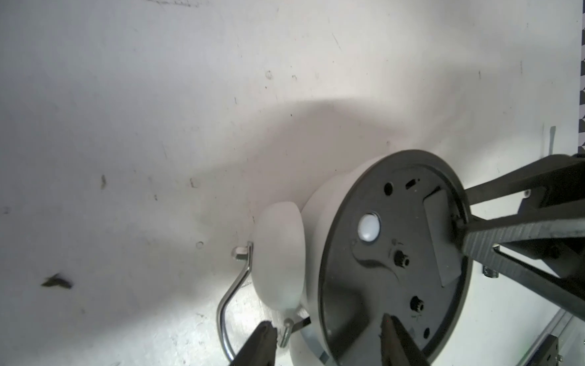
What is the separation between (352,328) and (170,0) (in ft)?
0.558

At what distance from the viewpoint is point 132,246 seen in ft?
0.355

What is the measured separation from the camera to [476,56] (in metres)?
0.226

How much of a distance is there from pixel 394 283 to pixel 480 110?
22.6cm

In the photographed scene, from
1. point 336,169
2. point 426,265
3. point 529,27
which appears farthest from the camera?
point 529,27

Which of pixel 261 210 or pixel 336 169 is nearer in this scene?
pixel 261 210

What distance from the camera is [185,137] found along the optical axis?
0.118 metres

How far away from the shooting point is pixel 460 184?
0.435 ft

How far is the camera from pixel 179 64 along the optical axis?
0.118 m

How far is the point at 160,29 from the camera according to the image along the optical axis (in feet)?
0.377

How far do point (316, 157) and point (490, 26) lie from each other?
0.256m

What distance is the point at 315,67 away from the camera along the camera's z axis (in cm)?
14.9

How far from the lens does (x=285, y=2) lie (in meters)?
0.141

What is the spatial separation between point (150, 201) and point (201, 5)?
0.314 feet

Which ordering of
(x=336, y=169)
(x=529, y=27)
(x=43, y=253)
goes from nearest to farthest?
1. (x=43, y=253)
2. (x=336, y=169)
3. (x=529, y=27)

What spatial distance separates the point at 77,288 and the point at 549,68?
1.772 ft

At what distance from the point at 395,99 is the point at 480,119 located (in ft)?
0.425

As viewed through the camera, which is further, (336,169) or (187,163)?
(336,169)

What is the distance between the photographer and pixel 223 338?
124 millimetres

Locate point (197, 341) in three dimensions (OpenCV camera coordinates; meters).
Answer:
(-0.052, 0.081, 0.118)

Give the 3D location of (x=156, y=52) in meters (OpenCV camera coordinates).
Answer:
(-0.064, -0.057, 0.114)

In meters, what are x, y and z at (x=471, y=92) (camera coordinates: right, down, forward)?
(0.185, -0.087, 0.224)

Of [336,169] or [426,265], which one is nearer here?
[426,265]
